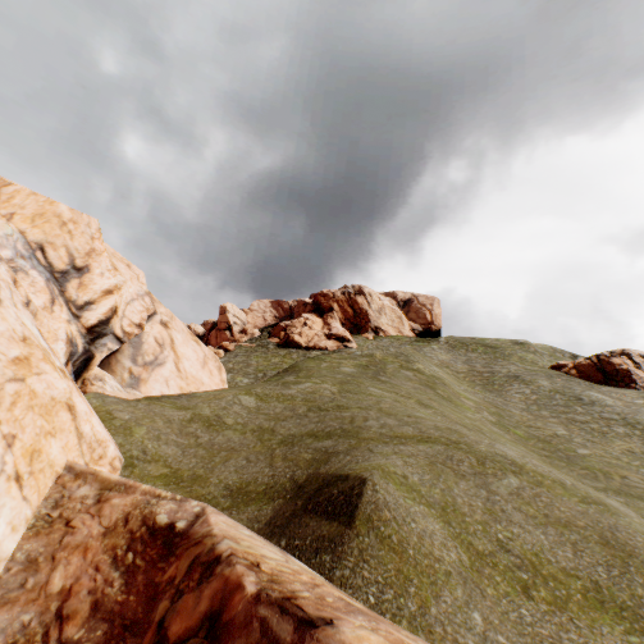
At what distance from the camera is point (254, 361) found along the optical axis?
56.1m

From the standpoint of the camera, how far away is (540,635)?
558 centimetres

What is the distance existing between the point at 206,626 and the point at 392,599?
8.88 ft

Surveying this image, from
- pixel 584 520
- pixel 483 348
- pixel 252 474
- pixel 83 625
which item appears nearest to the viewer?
pixel 83 625

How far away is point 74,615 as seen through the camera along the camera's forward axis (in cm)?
490

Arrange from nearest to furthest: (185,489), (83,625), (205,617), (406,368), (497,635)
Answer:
(205,617), (83,625), (497,635), (185,489), (406,368)

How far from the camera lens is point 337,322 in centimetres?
7208

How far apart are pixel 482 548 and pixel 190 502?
5.04m

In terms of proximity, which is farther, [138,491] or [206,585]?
[138,491]

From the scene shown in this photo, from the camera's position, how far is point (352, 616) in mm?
4036

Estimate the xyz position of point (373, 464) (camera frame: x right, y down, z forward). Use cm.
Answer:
(108, 311, 894)

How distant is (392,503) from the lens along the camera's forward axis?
7097 mm

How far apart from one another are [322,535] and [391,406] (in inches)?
391

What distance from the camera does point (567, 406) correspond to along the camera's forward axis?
110ft

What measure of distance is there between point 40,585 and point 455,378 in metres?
40.4

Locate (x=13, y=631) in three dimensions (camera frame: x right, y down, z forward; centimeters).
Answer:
(-387, 389, 472)

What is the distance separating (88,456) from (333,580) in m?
6.06

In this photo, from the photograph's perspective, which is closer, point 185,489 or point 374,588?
point 374,588

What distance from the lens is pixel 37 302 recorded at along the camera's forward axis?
11.8 meters

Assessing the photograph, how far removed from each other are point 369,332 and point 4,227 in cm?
6423

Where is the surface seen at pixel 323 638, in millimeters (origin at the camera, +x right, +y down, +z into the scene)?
(1, 2720, 3445)

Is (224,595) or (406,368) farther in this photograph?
(406,368)

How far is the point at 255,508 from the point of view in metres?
8.48
